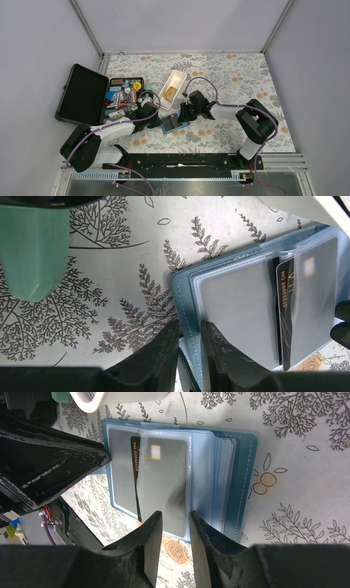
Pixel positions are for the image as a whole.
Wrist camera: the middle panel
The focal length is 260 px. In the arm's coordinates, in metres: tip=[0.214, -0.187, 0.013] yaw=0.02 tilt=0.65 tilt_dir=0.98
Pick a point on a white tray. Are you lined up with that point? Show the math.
White tray: pixel (327, 207)
Going straight down, the gripper lands at: (189, 326)
Error right in the image ≈ 0.028 m
Error up in the image ≈ 0.067 m
Image right, in the arm's axes = (cos(yaw), sin(yaw)) = (cos(0.02), sin(0.02)) = (1.000, 0.020)
Image up, in the arm's axes = (-sin(yaw), cos(yaw)) = (-0.020, 1.000)
Move = error right × image right + error up × image up = 0.028 × (1.000, 0.020) + 0.067 × (-0.020, 1.000) = (0.027, 0.068) m
New position = tip + move = (0.214, -0.187) + (0.027, 0.068) = (0.241, -0.119) m
Distance to move = √(0.027² + 0.068²) = 0.073 m
Lined up (within 0.02 m)? 0.073 ≥ 0.02, so no
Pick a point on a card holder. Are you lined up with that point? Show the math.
Card holder: pixel (182, 304)
Going straight down, the gripper lands at: (189, 326)
Error right in the image ≈ -0.003 m
Error up in the image ≈ 0.013 m
Image right, in the arm's axes = (cos(yaw), sin(yaw)) = (cos(0.02), sin(0.02)) = (1.000, 0.020)
Image up, in the arm's axes = (-sin(yaw), cos(yaw)) = (-0.020, 1.000)
Move = error right × image right + error up × image up = -0.003 × (1.000, 0.020) + 0.013 × (-0.020, 1.000) = (-0.003, 0.013) m
New position = tip + move = (0.214, -0.187) + (-0.003, 0.013) = (0.211, -0.174) m
Distance to move = √((-0.003)² + 0.013²) = 0.013 m
Lined up (within 0.02 m)? 0.013 < 0.02, so yes
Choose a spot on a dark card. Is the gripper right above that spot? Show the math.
Dark card: pixel (285, 316)
Going straight down, the gripper lands at: (189, 326)
Error right in the image ≈ 0.067 m
Error up in the image ≈ -0.002 m
Image right, in the arm's axes = (cos(yaw), sin(yaw)) = (cos(0.02), sin(0.02)) = (1.000, 0.020)
Image up, in the arm's axes = (-sin(yaw), cos(yaw)) = (-0.020, 1.000)
Move = error right × image right + error up × image up = 0.067 × (1.000, 0.020) + (-0.002) × (-0.020, 1.000) = (0.067, -0.001) m
New position = tip + move = (0.214, -0.187) + (0.067, -0.001) = (0.281, -0.188) m
Distance to move = √(0.067² + (-0.001)²) = 0.067 m
Lined up (within 0.02 m)? 0.067 ≥ 0.02, so no
